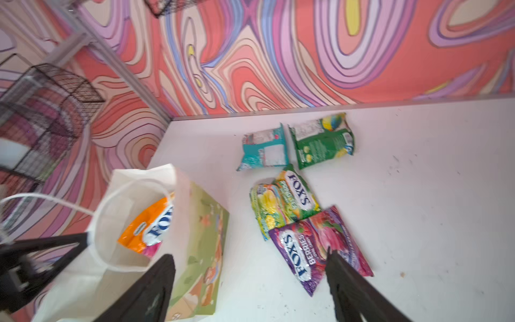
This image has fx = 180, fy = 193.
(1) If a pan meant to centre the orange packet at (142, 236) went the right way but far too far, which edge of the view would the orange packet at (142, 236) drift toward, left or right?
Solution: right
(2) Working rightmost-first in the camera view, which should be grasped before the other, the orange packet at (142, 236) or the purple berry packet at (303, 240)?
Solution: the purple berry packet
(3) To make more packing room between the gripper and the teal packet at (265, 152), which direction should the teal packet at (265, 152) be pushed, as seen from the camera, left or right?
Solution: right
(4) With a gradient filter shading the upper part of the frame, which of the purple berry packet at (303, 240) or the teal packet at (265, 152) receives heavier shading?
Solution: the teal packet
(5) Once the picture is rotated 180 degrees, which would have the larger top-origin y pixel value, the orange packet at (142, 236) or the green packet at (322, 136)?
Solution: the green packet
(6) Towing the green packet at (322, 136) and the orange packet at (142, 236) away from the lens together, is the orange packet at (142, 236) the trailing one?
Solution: yes
